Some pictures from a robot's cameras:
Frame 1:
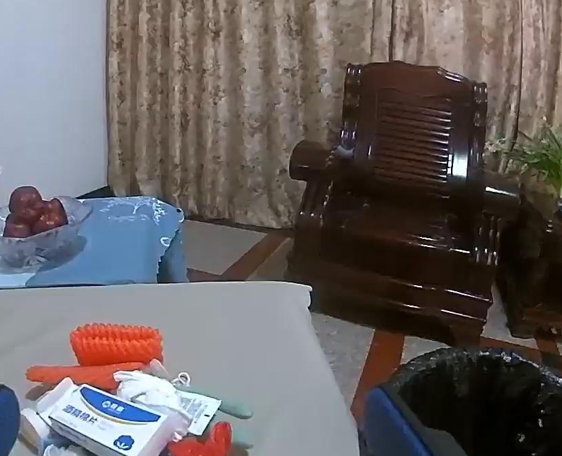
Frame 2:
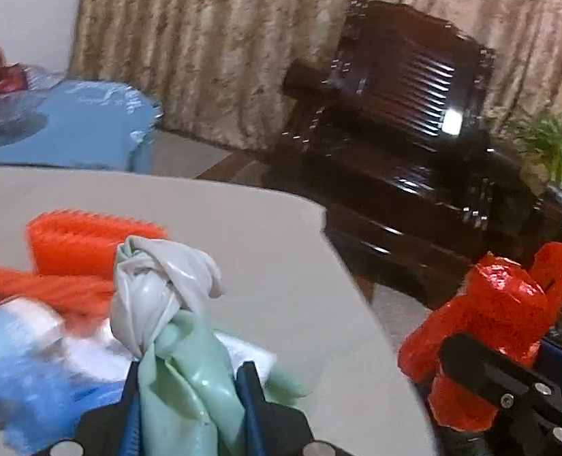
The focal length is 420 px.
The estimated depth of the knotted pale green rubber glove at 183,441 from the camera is 0.09 metres.
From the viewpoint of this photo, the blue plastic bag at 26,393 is 0.18 metres away.
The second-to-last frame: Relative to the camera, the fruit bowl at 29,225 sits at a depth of 0.74 metres.
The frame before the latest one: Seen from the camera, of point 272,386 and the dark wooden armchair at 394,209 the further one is the dark wooden armchair at 394,209.
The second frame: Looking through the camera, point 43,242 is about 0.27 metres away.
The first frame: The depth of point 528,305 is 1.51 metres.
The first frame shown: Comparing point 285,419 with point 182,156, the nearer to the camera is point 285,419.
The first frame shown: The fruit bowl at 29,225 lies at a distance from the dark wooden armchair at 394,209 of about 1.45 metres.
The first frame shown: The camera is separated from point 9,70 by 1.75 metres.
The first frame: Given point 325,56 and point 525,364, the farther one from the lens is point 325,56.
